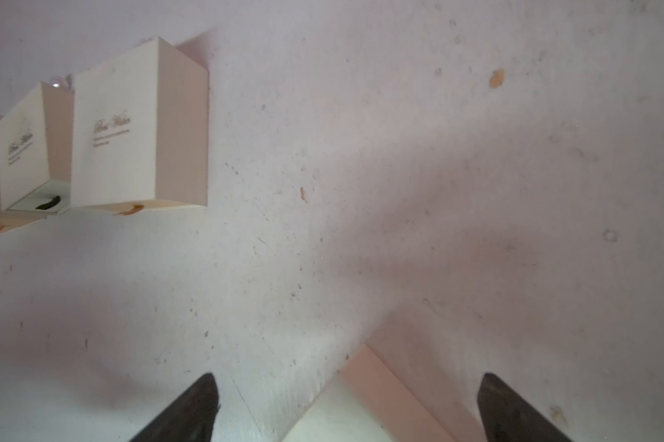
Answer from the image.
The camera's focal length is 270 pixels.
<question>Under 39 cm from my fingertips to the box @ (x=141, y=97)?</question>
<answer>yes</answer>
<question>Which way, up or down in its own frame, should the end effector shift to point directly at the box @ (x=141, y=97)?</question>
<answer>up</answer>
